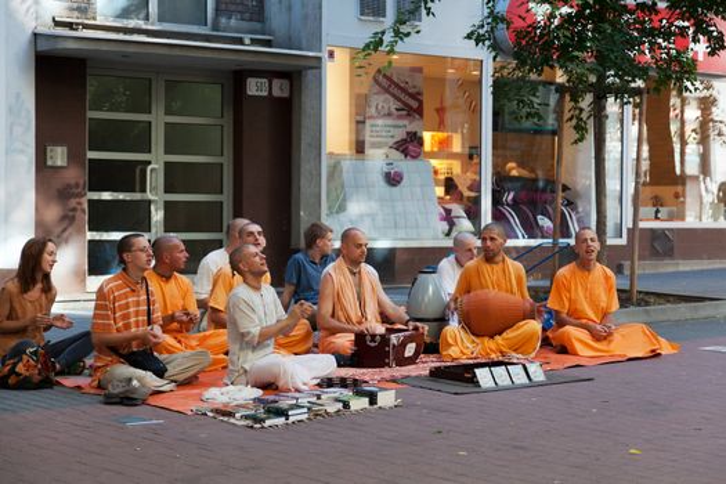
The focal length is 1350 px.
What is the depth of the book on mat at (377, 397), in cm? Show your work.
Opposite edges: (354, 393), (397, 399)
Physical size ≈ 30.1 cm
Apparent size = √((397 - 354)² + (399 - 393)²) = 43 px
Depth = focal length · physical size / apparent size = 1350 · 30.1 / 43 = 945.0 cm
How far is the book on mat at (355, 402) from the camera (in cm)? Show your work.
Opposite edges: (337, 399), (369, 399)
Physical size ≈ 21.6 cm
Apparent size = 369 - 337 = 32 px
Depth = focal length · physical size / apparent size = 1350 · 21.6 / 32 = 911.3 cm
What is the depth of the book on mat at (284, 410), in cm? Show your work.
Opposite edges: (264, 409), (308, 410)
Physical size ≈ 28.5 cm
Apparent size = √((308 - 264)² + (410 - 409)²) = 44 px
Depth = focal length · physical size / apparent size = 1350 · 28.5 / 44 = 874.4 cm
